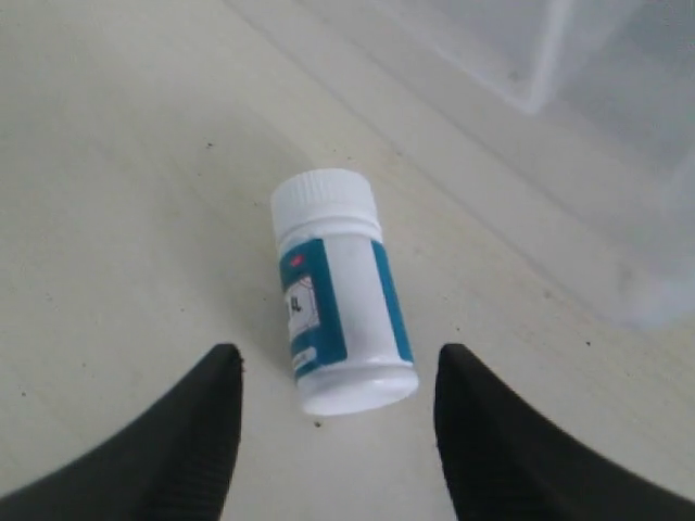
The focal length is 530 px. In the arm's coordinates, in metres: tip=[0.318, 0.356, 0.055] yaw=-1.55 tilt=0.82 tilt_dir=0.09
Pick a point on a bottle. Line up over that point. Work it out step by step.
Bottle: at (349, 339)
Going straight down, the gripper lands at: (350, 405)
Error right in the picture ≈ 0.000 m
Error up in the picture ≈ 0.016 m
Picture right, in the arm's axes = (cos(yaw), sin(yaw)) = (cos(-1.55), sin(-1.55)) = (0.021, -1.000)
Picture up, in the arm's axes = (-sin(yaw), cos(yaw)) = (1.000, 0.021)
Move = error right × picture right + error up × picture up = 0.000 × (0.021, -1.000) + 0.016 × (1.000, 0.021) = (0.016, 0.000) m
Target = tip + move = (0.318, 0.356) + (0.016, 0.000) = (0.334, 0.356) m
Distance to move = √(0.016² + 0.000²) = 0.016 m
Lined up before the move (within 0.02 m)? 0.016 < 0.02, so yes
